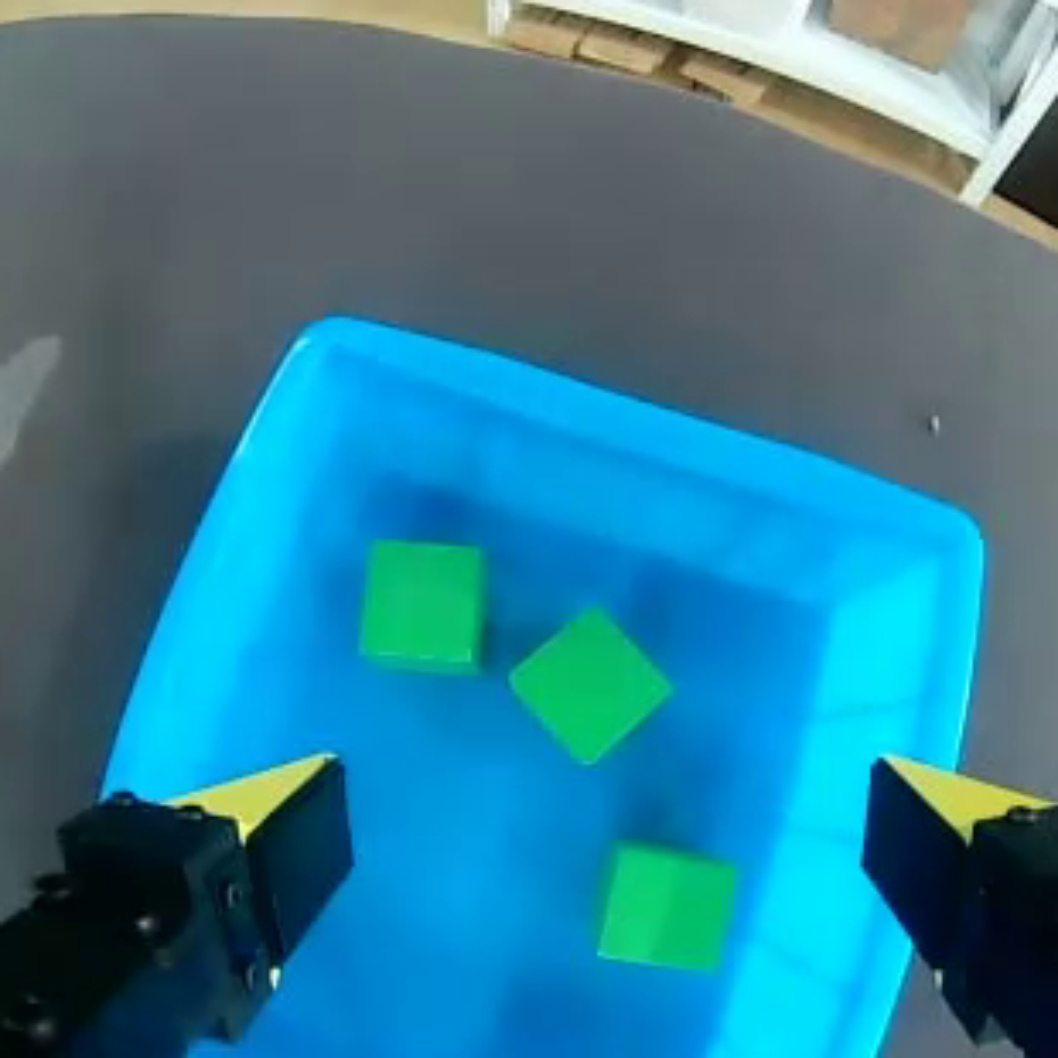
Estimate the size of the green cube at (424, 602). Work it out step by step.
Physical size ≈ 3.2 cm
Opposite edges: (419, 670), (429, 544)
Apparent size = √((429 - 419)² + (670 - 544)²) = 126 px
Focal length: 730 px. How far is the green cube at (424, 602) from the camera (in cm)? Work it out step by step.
Distance from the camera = focal length · physical size / apparent size = 730 · 3.2 / 126 = 18.5 cm
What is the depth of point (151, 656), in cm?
12.5
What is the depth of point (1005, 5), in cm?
108.1
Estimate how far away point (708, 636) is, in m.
0.207
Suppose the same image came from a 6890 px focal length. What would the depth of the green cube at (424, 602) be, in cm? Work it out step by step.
Distance from the camera = focal length · physical size / apparent size = 6890 · 3.2 / 126 = 175.0 cm
